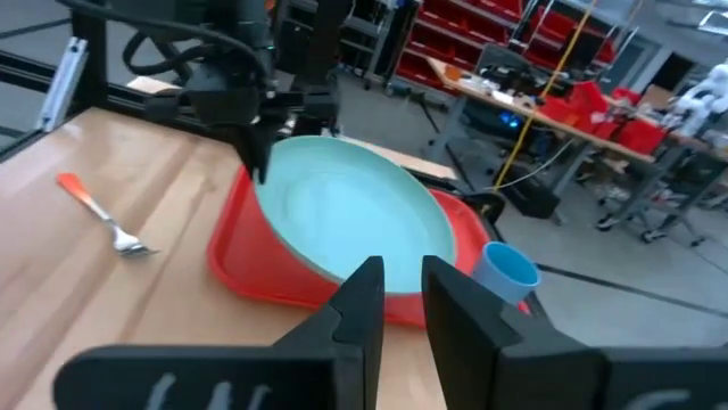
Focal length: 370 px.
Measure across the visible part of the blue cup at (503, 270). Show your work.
Actual span ≈ 7.0 cm
Edge pixels: (481, 255), (532, 289)
Apparent span = √((532 - 481)² + (289 - 255)²) = 61 px
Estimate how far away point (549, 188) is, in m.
3.03
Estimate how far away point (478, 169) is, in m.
3.31
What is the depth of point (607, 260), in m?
2.76
